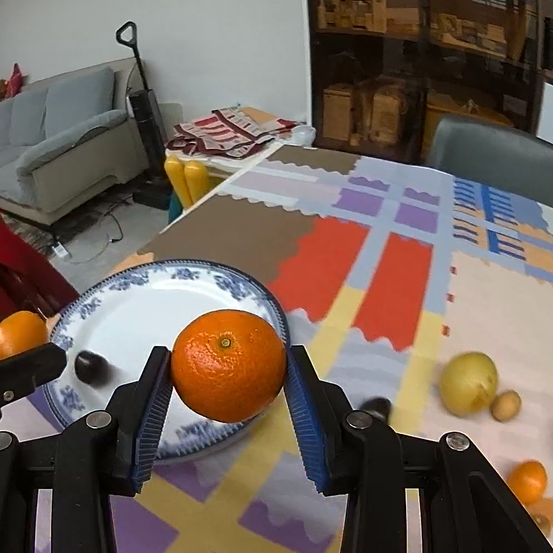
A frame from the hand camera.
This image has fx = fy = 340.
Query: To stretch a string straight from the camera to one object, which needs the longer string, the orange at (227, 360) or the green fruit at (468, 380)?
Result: the green fruit
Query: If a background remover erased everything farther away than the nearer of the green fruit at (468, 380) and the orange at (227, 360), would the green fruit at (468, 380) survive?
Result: no
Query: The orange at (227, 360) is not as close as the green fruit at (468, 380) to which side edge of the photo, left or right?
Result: right
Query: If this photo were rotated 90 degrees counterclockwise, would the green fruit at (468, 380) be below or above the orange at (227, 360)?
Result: above
